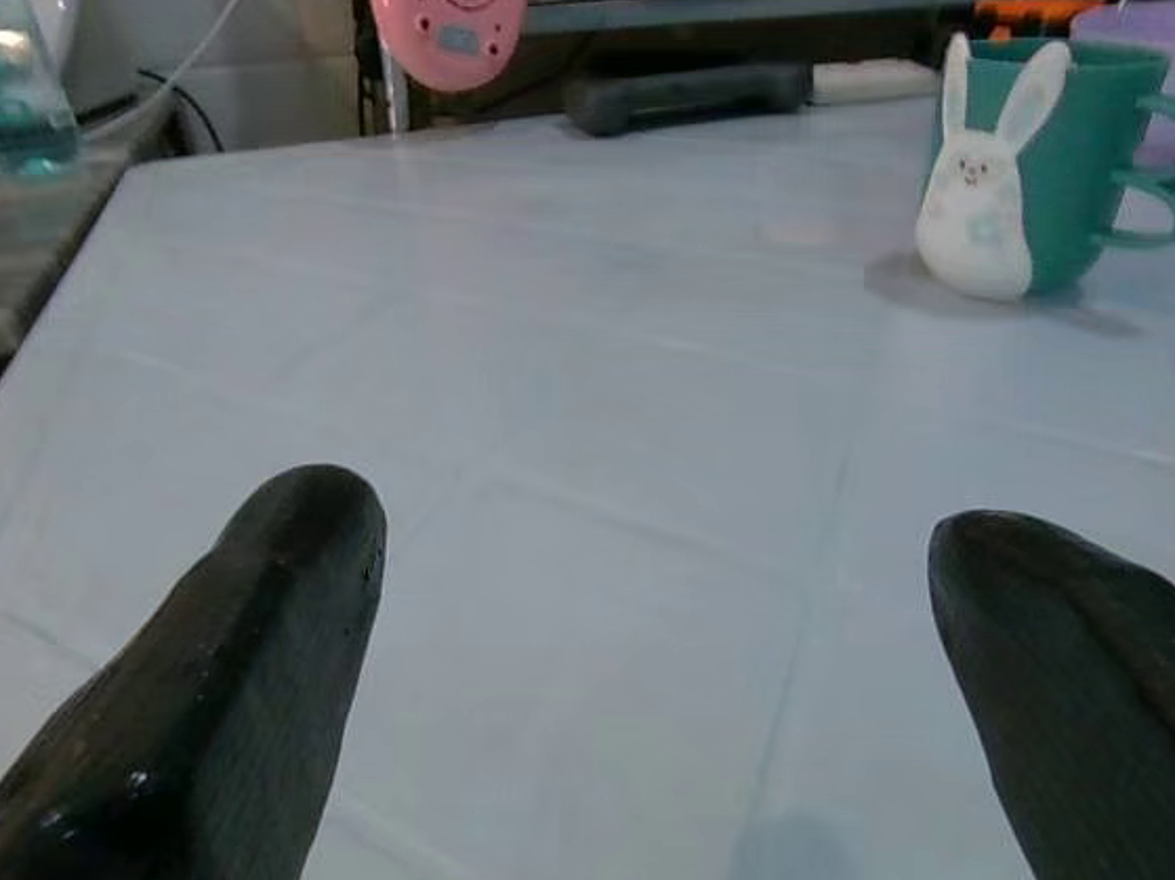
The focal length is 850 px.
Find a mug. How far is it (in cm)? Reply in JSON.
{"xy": [1037, 166], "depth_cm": 31.6}
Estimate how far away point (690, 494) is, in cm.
24.6
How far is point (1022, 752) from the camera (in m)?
0.08
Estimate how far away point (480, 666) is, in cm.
19.3
